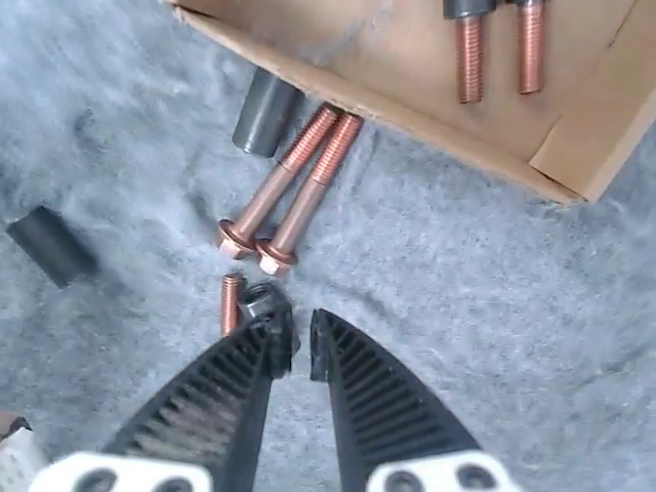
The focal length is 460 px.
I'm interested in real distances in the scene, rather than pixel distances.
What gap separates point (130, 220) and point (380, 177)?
0.112 m

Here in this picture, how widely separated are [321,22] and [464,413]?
19.9 cm

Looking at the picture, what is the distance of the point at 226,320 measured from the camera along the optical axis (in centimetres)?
21.4

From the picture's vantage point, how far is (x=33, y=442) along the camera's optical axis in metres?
0.243

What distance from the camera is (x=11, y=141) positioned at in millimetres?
194

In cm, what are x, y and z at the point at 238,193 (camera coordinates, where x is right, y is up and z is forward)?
(-4.3, 2.3, 20.1)

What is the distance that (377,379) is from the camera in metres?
0.103

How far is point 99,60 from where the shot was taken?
0.183 metres

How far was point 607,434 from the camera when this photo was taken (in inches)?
9.65

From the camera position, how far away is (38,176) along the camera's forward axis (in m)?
0.199

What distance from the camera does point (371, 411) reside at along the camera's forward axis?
0.094m

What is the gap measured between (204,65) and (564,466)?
0.270 m

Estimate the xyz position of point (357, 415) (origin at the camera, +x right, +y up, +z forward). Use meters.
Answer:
(0.004, -0.034, 0.094)

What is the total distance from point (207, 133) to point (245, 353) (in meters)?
0.115

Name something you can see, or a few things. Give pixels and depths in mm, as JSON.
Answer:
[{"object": "box", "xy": [574, 155], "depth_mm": 171}, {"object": "black sleeve", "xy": [267, 113], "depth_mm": 176}]
